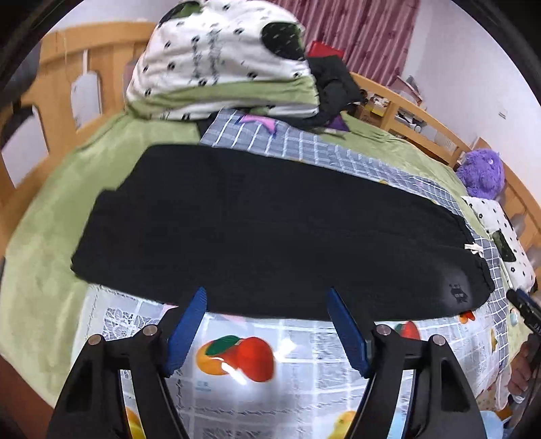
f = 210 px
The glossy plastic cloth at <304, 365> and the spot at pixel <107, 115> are 81.8 cm apart.
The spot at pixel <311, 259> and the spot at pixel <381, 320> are 13.9 cm apart.
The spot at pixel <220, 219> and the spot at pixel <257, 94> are 42.7 cm apart.
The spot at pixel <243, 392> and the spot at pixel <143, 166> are 40.9 cm apart.
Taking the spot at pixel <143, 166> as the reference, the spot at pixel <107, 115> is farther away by 10.3 cm.
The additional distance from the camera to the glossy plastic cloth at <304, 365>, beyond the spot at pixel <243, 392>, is 3.2 cm.
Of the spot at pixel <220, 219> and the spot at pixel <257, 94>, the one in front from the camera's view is the spot at pixel <220, 219>.
